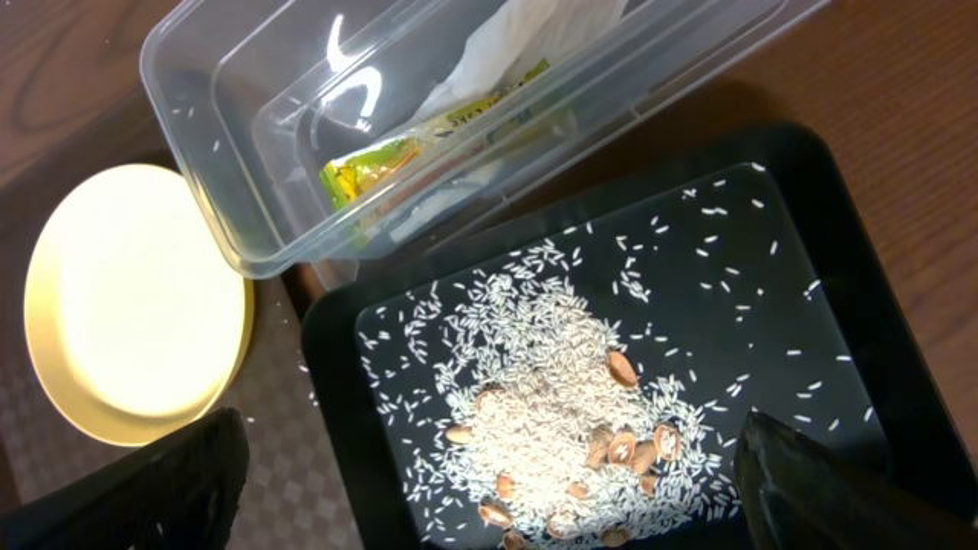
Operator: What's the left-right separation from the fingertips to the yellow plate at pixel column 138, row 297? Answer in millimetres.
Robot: left 244 mm
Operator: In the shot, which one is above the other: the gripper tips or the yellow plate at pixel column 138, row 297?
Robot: the yellow plate at pixel column 138, row 297
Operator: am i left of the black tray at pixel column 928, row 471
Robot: yep
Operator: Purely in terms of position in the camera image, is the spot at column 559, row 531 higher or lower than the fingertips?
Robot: lower
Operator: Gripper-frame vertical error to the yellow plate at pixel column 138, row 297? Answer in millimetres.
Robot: down 88 mm
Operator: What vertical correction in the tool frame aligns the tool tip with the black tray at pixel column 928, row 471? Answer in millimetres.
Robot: down 95 mm
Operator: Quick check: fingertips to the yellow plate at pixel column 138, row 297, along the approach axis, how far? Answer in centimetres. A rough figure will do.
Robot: roughly 23 cm
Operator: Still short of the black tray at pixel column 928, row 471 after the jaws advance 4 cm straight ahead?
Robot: yep
